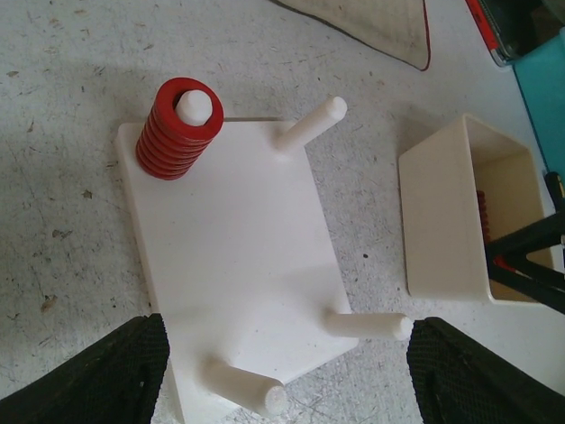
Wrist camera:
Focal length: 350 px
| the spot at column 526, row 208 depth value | 299mm |
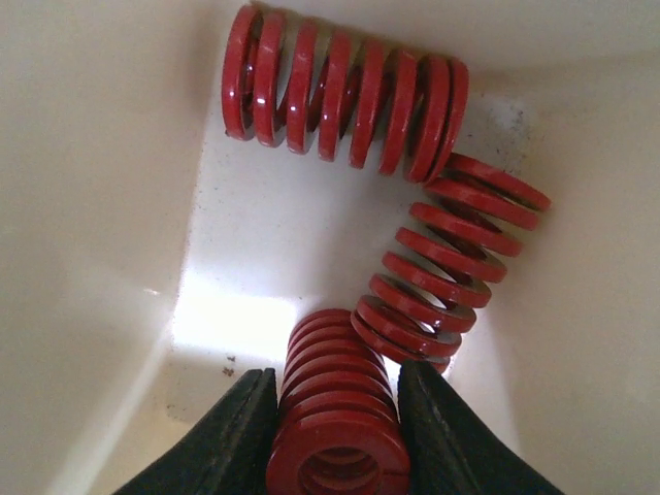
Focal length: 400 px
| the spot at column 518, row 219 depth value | 93mm |
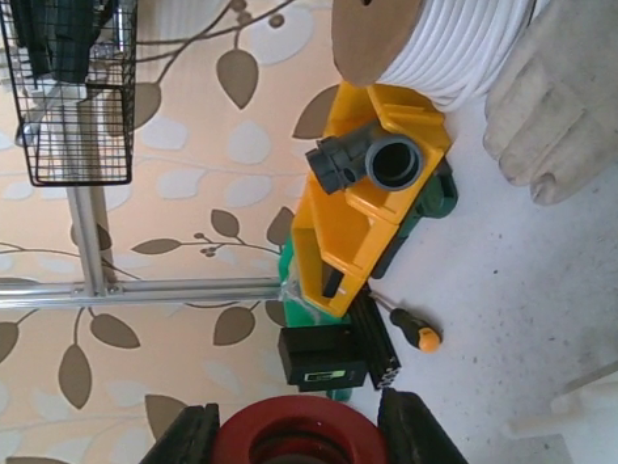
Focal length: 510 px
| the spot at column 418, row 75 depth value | 461mm |
